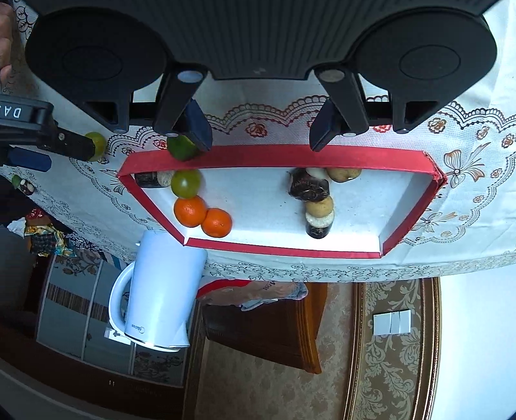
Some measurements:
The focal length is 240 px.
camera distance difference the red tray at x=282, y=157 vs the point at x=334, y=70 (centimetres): 14.1
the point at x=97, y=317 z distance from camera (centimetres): 263.6
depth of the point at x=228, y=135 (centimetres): 21.2
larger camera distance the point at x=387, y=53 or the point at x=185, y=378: point at x=185, y=378
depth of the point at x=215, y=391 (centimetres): 186.8
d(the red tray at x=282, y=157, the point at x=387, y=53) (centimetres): 15.3
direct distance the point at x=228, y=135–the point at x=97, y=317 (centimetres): 376.1
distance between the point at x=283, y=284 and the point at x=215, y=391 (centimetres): 177.9
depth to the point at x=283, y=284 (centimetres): 109.1
